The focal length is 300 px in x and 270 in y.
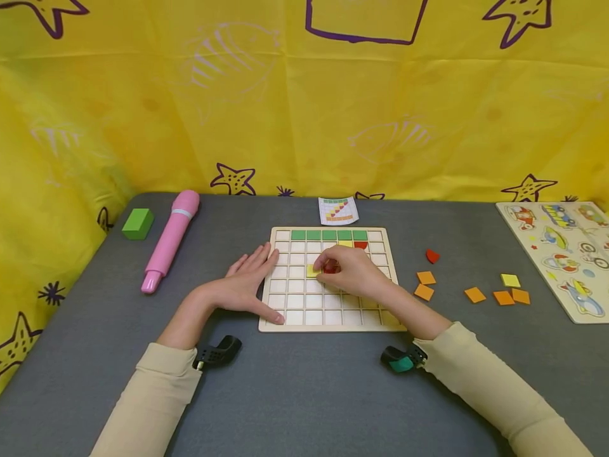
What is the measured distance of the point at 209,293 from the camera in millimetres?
413

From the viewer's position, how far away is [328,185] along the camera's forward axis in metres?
0.625

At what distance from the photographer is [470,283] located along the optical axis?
1.618ft

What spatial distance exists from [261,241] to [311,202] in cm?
14.9

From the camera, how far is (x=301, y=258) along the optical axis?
0.530 m

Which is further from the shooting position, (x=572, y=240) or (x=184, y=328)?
(x=572, y=240)

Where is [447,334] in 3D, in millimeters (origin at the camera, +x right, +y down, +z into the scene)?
(173, 142, 347)

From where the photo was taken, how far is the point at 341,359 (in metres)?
0.414

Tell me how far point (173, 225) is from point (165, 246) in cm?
5.0

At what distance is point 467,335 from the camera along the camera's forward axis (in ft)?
1.156

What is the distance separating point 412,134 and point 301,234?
28.2cm

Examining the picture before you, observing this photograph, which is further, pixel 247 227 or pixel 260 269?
pixel 247 227

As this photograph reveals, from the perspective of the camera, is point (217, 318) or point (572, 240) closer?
point (217, 318)

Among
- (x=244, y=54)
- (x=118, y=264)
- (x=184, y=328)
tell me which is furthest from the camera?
(x=118, y=264)

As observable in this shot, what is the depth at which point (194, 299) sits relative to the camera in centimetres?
40.5

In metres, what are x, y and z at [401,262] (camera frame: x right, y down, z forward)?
(0.177, 0.068, 0.525)

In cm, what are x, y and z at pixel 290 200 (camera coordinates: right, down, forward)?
(-3.0, -6.6, 63.6)

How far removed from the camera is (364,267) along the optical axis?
422 millimetres

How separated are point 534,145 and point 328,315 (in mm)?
518

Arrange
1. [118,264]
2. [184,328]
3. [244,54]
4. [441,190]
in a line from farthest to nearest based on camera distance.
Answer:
[441,190]
[118,264]
[244,54]
[184,328]

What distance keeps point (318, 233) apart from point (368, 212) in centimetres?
12.3

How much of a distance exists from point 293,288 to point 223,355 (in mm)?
150

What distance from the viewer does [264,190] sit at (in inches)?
25.52
